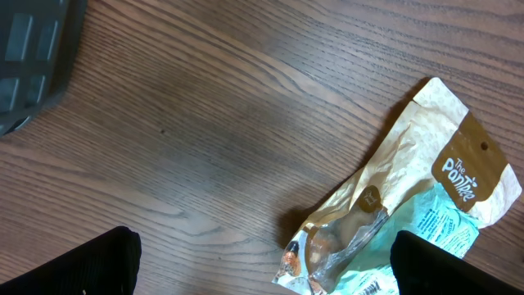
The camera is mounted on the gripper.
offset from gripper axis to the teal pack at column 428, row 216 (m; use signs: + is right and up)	0.126, -0.061
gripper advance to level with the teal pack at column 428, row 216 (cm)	8.5
